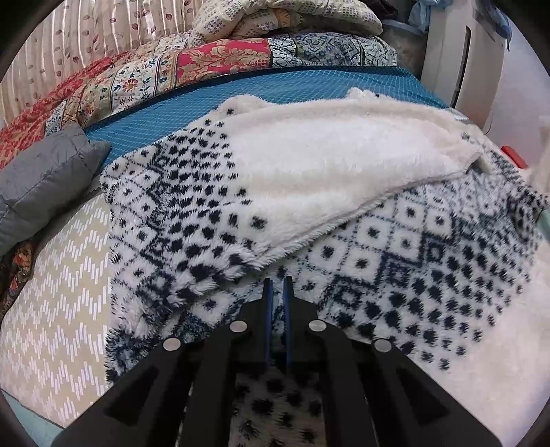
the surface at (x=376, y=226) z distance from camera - 122 mm
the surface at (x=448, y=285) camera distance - 88 mm
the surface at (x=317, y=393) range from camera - 78 mm
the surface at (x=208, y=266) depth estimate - 106 mm
